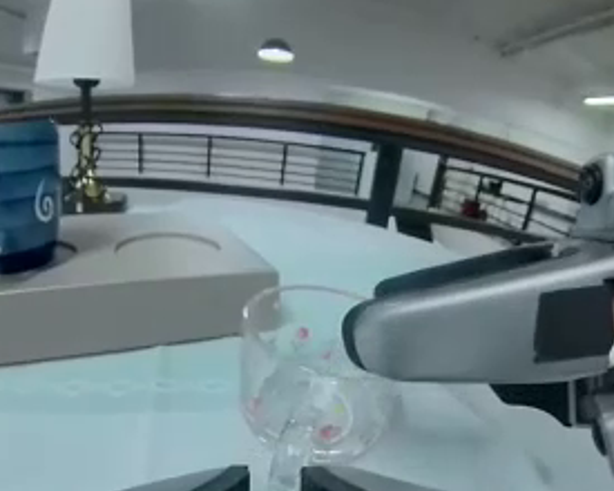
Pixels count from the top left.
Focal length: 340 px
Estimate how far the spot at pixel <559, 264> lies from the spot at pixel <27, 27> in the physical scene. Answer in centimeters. ~487.4 cm
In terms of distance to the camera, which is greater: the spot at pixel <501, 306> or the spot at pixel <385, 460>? the spot at pixel <385, 460>
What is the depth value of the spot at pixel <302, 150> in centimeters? ~497.0 cm
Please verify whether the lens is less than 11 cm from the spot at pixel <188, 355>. no
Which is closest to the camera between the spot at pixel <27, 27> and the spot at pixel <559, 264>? the spot at pixel <559, 264>
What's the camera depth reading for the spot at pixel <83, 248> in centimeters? ~21.4 cm
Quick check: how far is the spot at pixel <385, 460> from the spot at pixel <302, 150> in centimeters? ~505.6 cm
